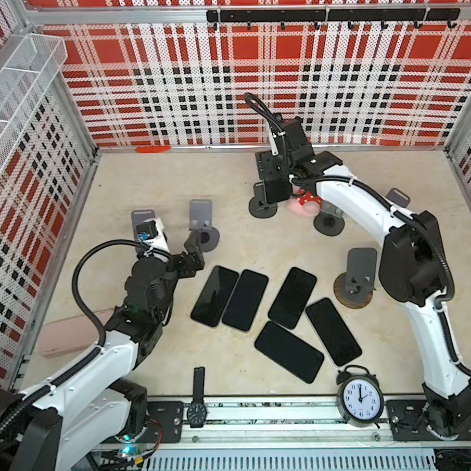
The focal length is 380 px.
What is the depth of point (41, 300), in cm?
96.4
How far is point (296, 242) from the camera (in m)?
1.022
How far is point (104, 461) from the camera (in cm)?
73.7
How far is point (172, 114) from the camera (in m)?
1.198
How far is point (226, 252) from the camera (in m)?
0.998
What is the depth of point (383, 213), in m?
0.611
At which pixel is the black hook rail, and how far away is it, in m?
(247, 16), 0.894 m
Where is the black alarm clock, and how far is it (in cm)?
(359, 396), 75.6 cm
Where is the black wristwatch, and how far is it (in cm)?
(197, 410), 76.0 cm
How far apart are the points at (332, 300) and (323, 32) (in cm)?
67.0
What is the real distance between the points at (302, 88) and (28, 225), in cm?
82.3
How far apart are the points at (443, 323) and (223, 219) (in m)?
0.607
